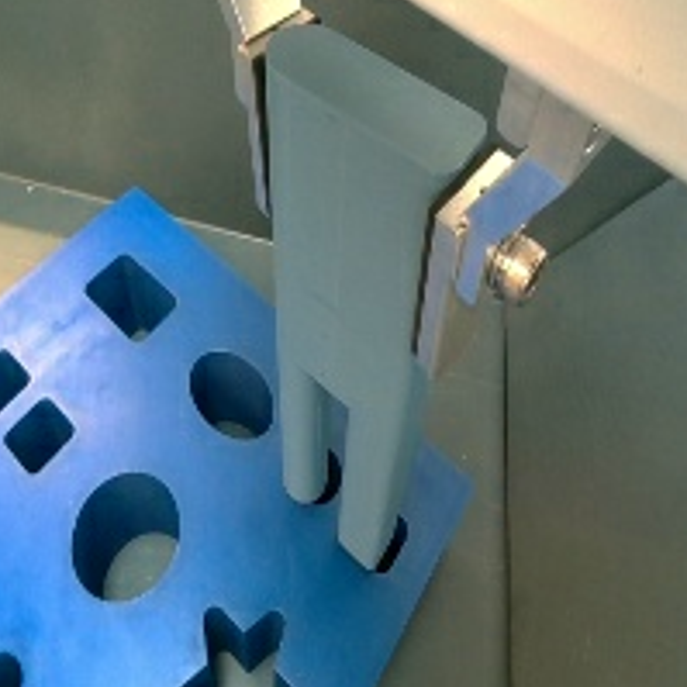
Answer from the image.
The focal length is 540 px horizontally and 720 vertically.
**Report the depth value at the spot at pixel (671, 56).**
Roughly 0.065 meters from the viewpoint.

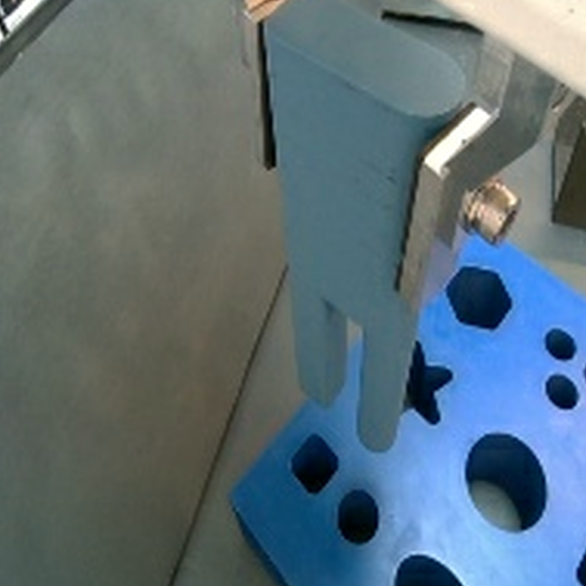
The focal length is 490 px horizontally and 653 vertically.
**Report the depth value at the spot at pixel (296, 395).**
Roughly 0.355 meters from the viewpoint.

